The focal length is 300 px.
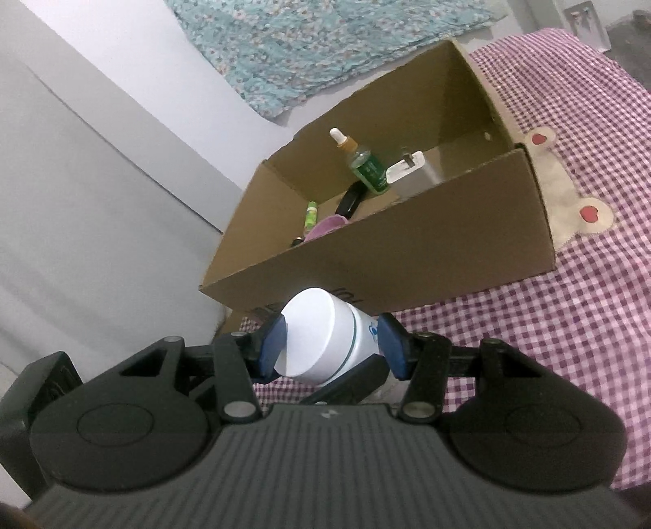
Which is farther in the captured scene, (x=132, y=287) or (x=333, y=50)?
(x=333, y=50)

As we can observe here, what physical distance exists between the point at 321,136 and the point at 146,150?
1015 millimetres

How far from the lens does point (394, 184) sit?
295 millimetres

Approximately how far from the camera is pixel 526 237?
0.154m

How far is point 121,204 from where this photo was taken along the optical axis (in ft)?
3.413

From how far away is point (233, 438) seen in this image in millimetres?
47

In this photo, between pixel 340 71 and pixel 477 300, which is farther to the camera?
pixel 340 71

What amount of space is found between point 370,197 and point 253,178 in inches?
6.64

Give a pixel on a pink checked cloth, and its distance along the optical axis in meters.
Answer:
[569,305], 0.152 meters

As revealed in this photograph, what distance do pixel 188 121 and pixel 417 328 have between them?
3.880ft

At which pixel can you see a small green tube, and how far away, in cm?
(311,214), 46.3 cm

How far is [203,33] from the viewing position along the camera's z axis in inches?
45.19

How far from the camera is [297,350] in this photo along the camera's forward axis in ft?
0.468

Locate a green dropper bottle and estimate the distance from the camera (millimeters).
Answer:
(364, 162), 354 millimeters

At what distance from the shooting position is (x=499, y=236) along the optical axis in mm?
159

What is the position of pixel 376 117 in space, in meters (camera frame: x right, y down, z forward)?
(0.061, -0.162, 0.344)

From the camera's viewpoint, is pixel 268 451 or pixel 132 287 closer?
pixel 268 451

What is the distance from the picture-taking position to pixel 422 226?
0.167 meters

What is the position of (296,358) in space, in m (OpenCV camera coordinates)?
(-0.014, 0.052, 0.140)

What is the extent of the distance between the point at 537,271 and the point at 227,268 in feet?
1.054

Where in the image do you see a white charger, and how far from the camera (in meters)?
(415, 173), 0.280 meters
